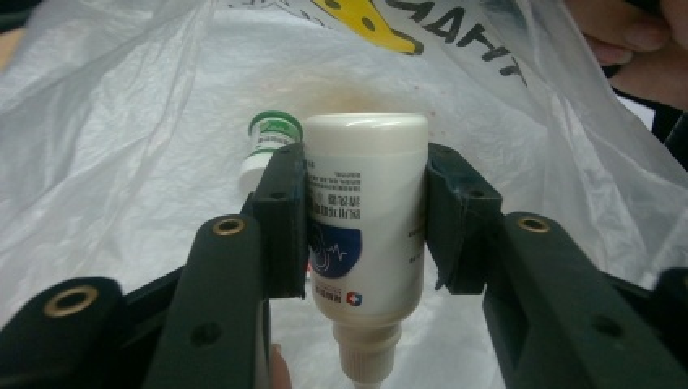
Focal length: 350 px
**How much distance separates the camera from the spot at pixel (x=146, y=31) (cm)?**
34.4

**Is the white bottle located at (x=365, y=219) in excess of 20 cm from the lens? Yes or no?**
No.

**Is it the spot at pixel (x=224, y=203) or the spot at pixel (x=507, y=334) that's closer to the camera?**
spot at pixel (x=507, y=334)

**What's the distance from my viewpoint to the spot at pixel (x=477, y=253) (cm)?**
7.9

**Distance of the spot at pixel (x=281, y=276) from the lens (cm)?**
8.3

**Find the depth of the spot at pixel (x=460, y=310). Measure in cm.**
20.5

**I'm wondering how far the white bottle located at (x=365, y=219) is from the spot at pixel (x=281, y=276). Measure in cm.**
2.5

